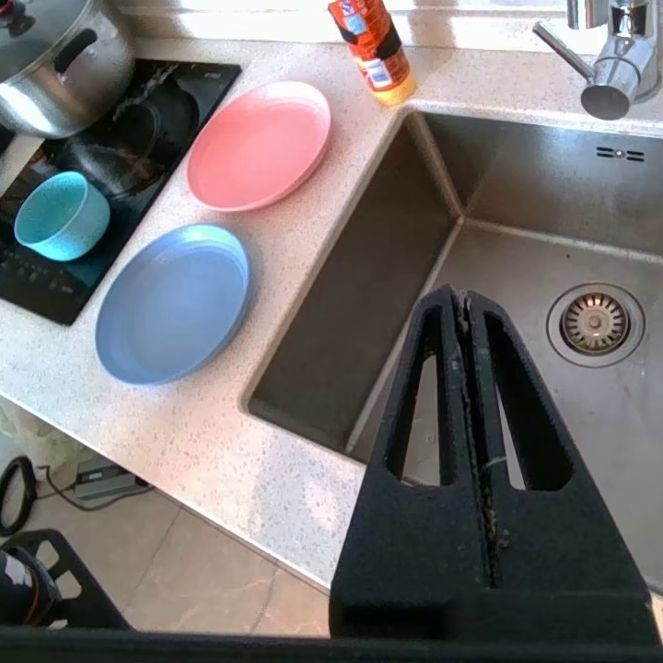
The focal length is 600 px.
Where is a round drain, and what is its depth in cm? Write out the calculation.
Position in the image: (596, 316)
Edge pixels: (547, 325), (644, 325)
Size in the image = 644 - 547 = 97 px
Actual size: about 11.1 cm
Depth = focal length * actual size / size in the image = 600 * 11.1 / 97 = 68.7 cm
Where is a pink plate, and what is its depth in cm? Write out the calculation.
Position in the image: (256, 153)
Edge pixels: (195, 195), (325, 98)
Size in the image = sqrt((325 - 195)^2 + (195 - 98)^2) = 162 px
Actual size: about 19.8 cm
Depth = focal length * actual size / size in the image = 600 * 19.8 / 162 = 73.3 cm
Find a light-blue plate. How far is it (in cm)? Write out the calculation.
Position in the image: (174, 302)
Edge pixels: (108, 372), (239, 242)
Size in the image = sqrt((239 - 108)^2 + (372 - 242)^2) = 185 px
Actual size: about 19.7 cm
Depth = focal length * actual size / size in the image = 600 * 19.7 / 185 = 63.9 cm
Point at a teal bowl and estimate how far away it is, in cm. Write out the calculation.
Position in the image: (63, 215)
Edge pixels: (33, 250), (93, 187)
Size in the image = sqrt((93 - 33)^2 + (250 - 187)^2) = 87 px
Actual size: about 10.6 cm
Depth = focal length * actual size / size in the image = 600 * 10.6 / 87 = 73.1 cm
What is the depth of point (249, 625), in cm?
139.4
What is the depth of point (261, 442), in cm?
55.7
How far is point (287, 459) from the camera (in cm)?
53.9
